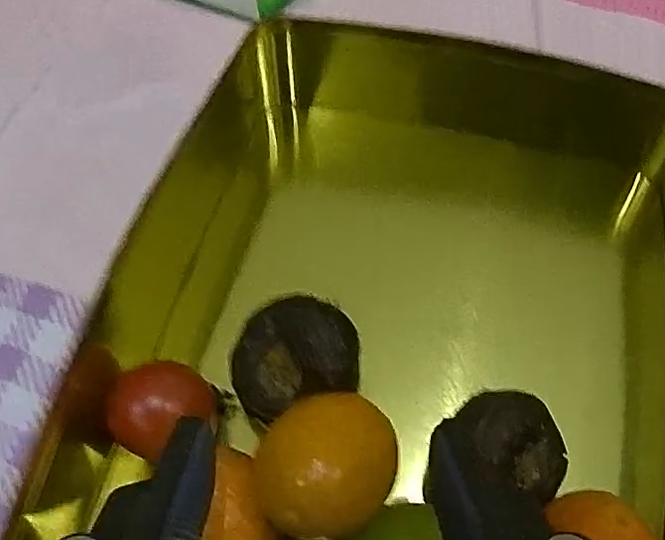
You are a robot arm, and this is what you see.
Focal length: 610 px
> The orange at (324, 465): less than 6 centimetres from camera?
No.
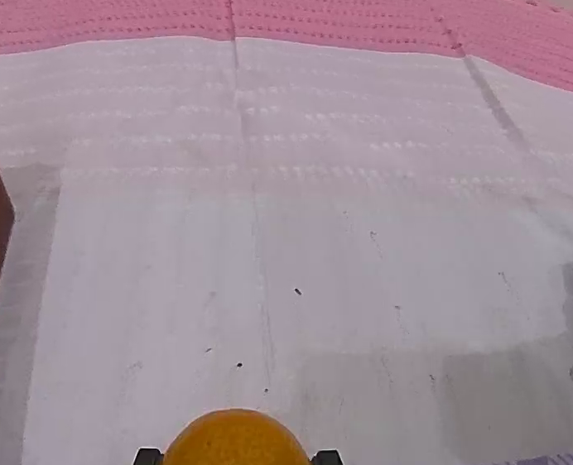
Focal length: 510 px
> The point at (67, 141): less than 10 centimetres from camera?
No.
